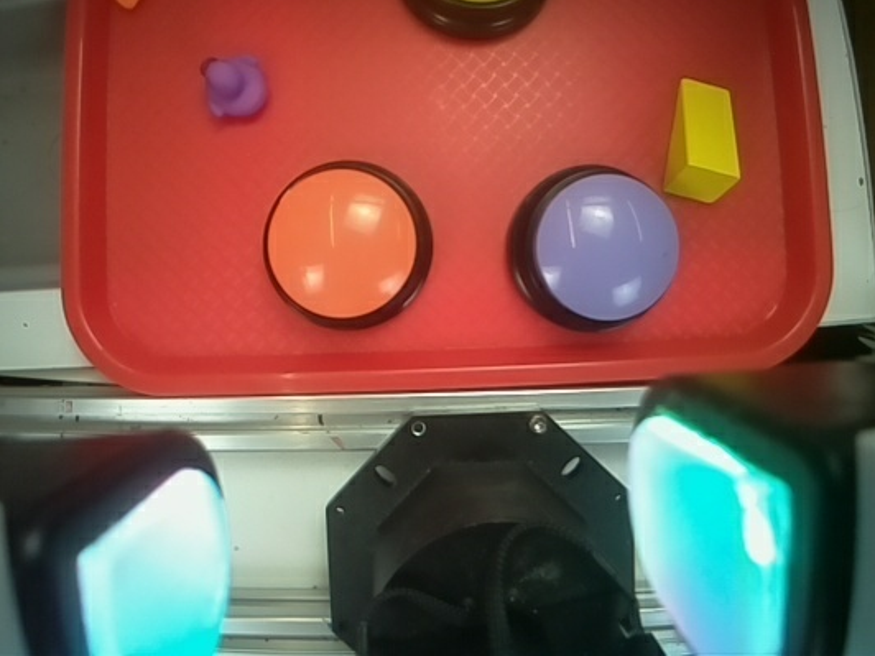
the yellow wedge at (x=704, y=138) real-world length	0.064 metres.
distance camera to the red tray at (x=477, y=352)	0.284 metres.
the yellow wedge at (x=704, y=138) aperture needed	0.033 metres.
the orange button at (x=346, y=240)_width	0.078 metres.
the purple button at (x=596, y=244)–the tiny purple duck at (x=237, y=87) distance	0.194 metres.
